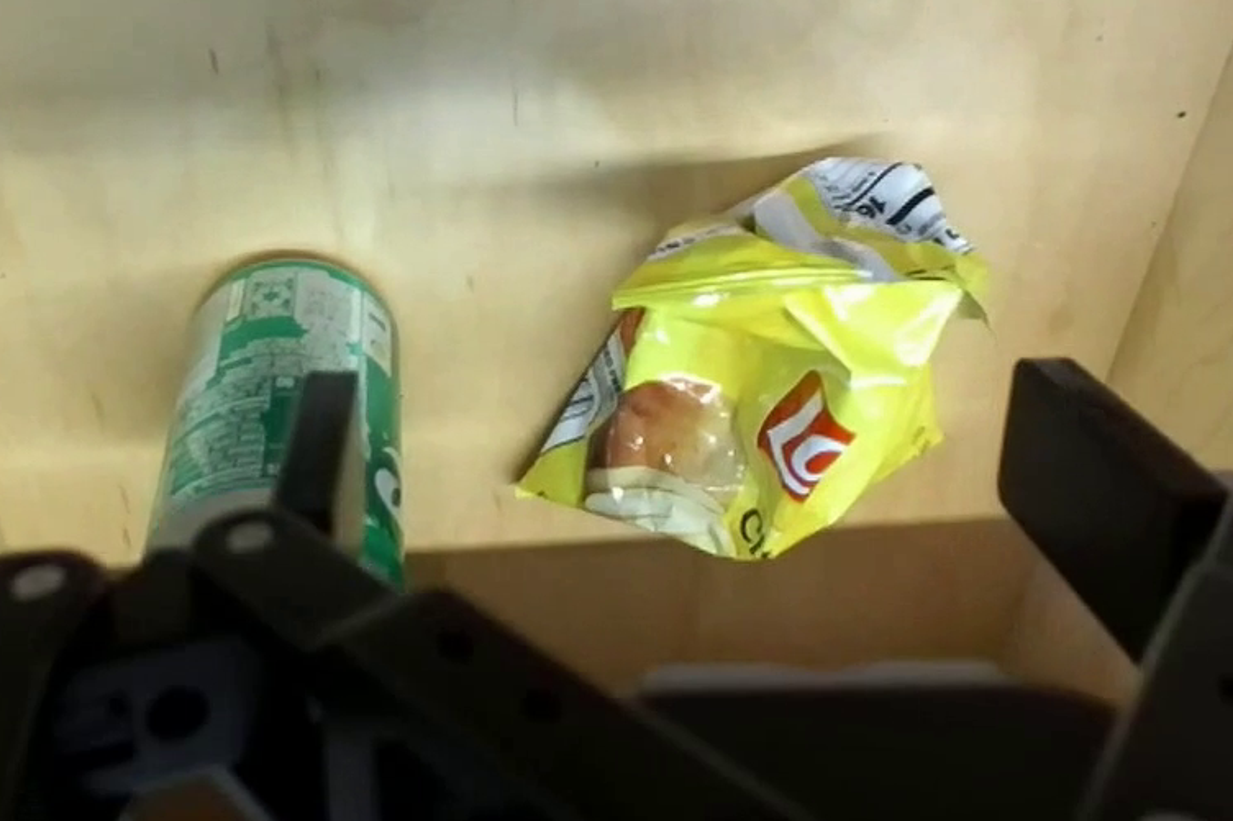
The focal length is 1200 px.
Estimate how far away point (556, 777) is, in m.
0.079
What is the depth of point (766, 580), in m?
0.396
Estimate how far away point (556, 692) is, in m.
0.088
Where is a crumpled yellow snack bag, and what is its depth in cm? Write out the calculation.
Position in the image: (791, 372)
Edges: (685, 543), (882, 161)
Span in pixels = sqrt((882 - 685)**2 + (543 - 161)**2) = 430 px
Actual span ~ 10.7 cm
Depth = focal length * actual span / span in pixels = 1200 * 10.7 / 430 = 29.9 cm
